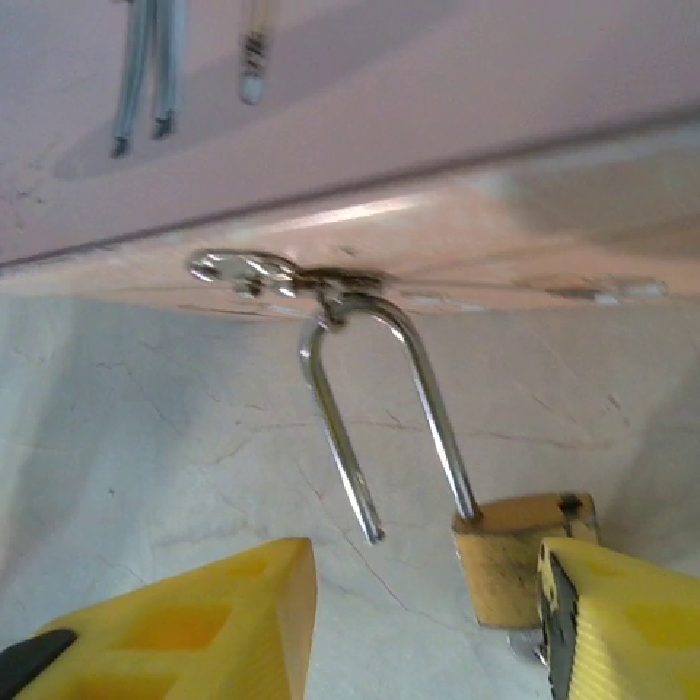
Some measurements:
Nearer to the end effector: the pink tin near <540, 118> or the padlock near <514, 554>?
Options: the pink tin | the padlock
the padlock
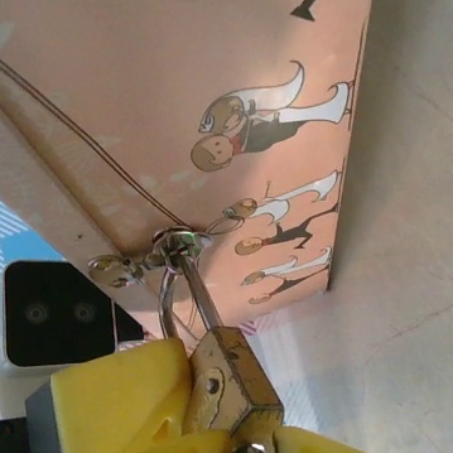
Nearer to the end effector: the pink tin near <157, 99> or the padlock near <232, 382>?
Options: the padlock | the pink tin
the padlock
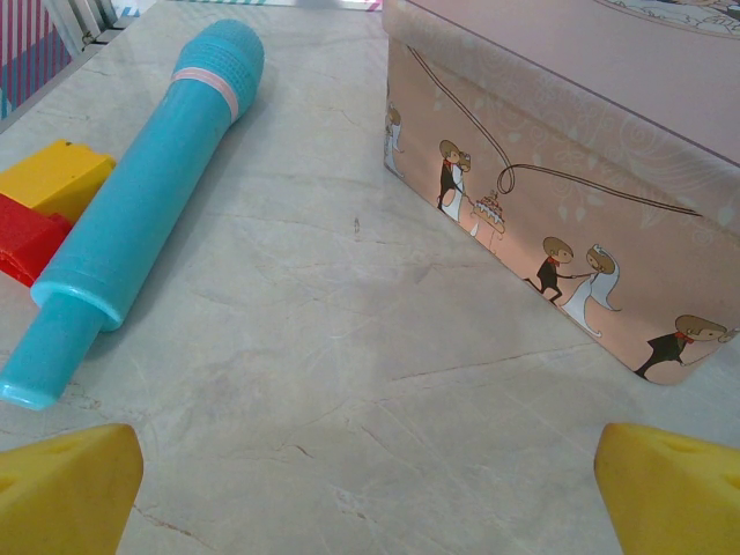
Nearer to the end effector: the pink tin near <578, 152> or the red block near <23, 237>?
Options: the pink tin | the red block
the pink tin
